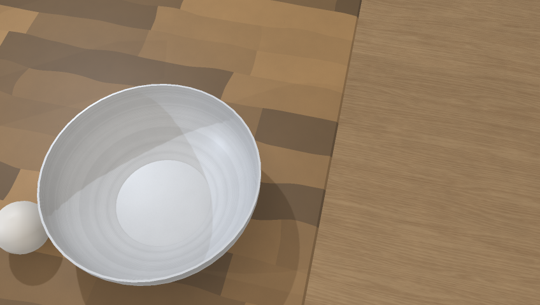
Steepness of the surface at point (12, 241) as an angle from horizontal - 51°
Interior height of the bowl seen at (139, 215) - 0.05 m
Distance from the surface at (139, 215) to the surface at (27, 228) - 0.08 m
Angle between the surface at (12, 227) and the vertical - 67°
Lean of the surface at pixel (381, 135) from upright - 90°
